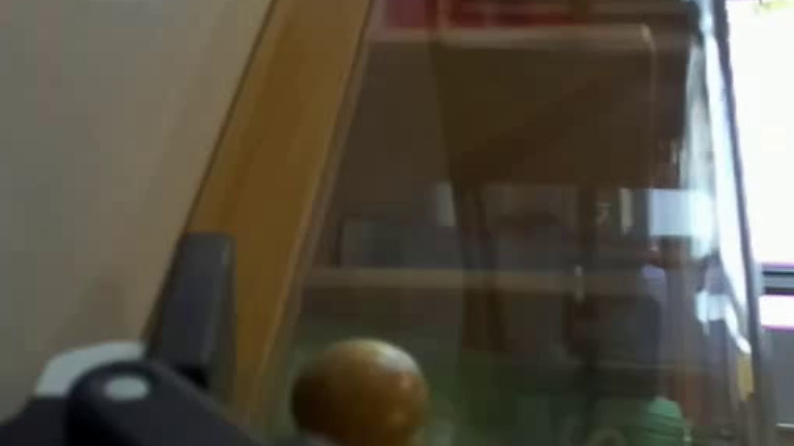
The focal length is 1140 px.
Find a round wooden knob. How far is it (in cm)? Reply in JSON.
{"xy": [356, 390], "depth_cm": 15.9}
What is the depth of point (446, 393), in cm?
17.3
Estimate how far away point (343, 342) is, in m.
0.172
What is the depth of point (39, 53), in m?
0.144
